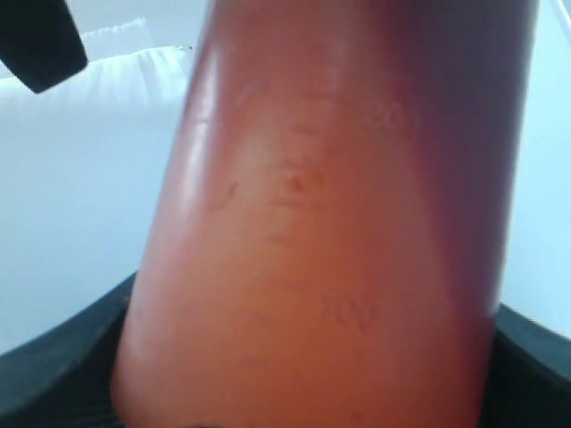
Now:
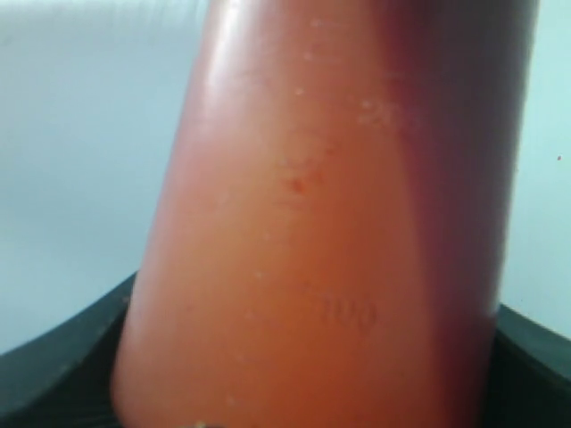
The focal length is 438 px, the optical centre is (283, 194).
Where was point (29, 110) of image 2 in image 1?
out of view
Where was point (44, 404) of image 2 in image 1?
on the gripper
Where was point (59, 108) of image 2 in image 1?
out of view
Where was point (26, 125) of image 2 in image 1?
out of view
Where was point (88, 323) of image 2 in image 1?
on the gripper
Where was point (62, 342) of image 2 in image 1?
on the gripper
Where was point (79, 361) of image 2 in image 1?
on the gripper
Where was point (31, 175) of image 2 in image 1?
out of view
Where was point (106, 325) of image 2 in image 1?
on the gripper
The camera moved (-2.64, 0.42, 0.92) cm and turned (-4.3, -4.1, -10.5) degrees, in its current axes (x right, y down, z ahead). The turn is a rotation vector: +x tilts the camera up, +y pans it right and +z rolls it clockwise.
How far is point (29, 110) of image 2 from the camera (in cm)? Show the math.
Match in image 1: out of view, so can't triangulate
Estimated depth ~ 29.8 cm
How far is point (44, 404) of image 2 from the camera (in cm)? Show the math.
Match in image 1: it moves with the camera, so can't triangulate
Estimated depth ~ 6.7 cm
